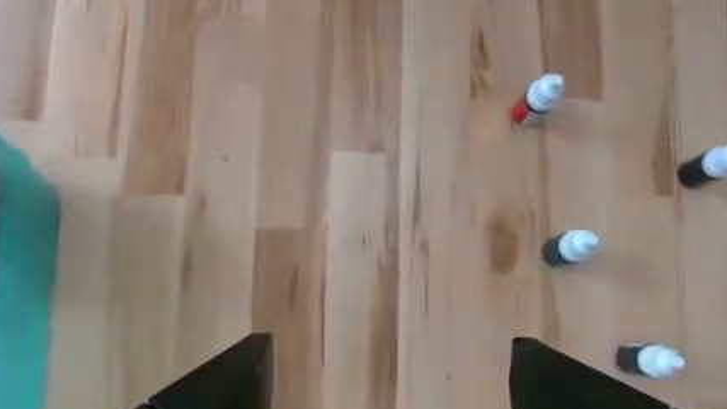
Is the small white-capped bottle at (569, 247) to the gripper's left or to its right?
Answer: Right
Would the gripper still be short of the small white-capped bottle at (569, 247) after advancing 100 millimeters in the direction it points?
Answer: Yes
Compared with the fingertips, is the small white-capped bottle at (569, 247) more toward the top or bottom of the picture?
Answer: Top
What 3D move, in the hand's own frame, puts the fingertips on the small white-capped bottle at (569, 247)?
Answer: 111 millimeters right / 38 millimeters down / 197 millimeters forward
